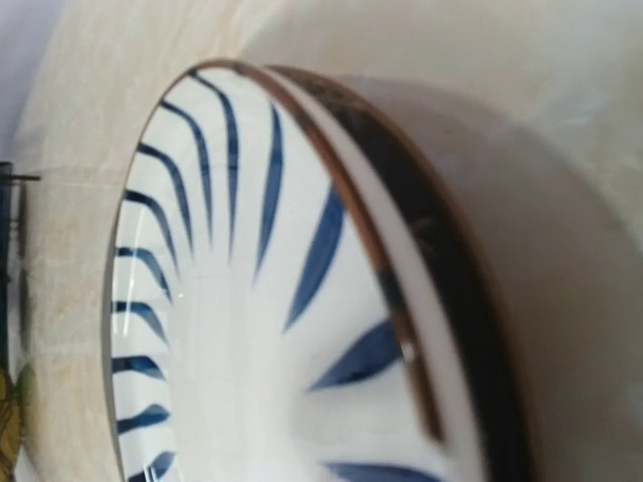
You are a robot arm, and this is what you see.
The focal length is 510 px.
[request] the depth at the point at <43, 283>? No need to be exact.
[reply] 44cm
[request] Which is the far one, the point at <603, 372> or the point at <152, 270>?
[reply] The point at <152, 270>
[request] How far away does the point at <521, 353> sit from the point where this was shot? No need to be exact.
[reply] 11cm
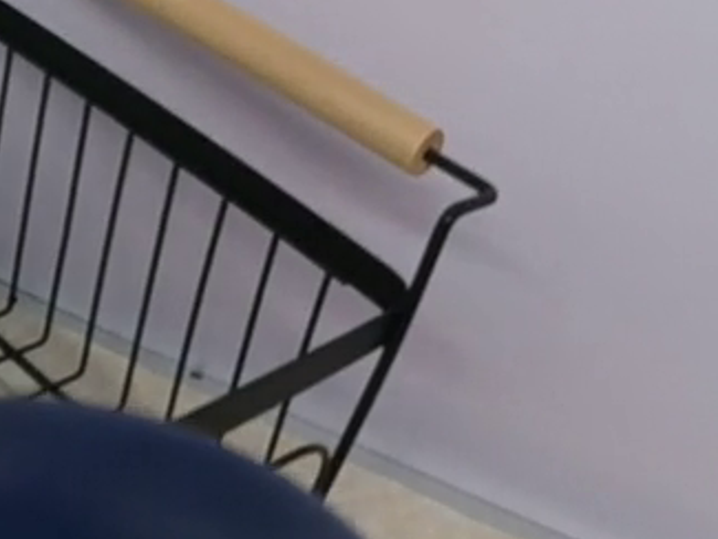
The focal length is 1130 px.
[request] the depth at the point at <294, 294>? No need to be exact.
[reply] 53cm
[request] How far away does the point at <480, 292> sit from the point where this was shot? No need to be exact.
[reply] 50cm
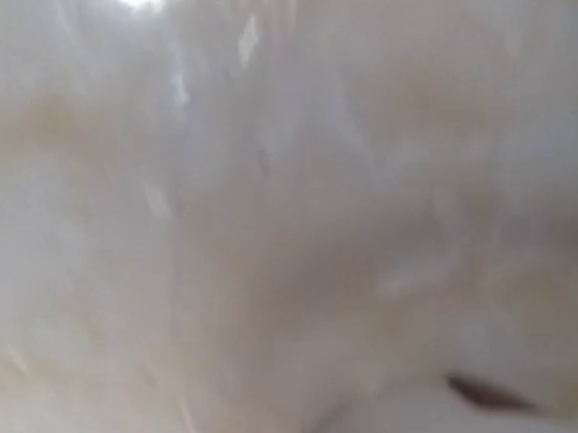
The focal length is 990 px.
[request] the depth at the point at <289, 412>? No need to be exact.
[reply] 21cm
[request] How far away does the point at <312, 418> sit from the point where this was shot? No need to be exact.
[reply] 21cm
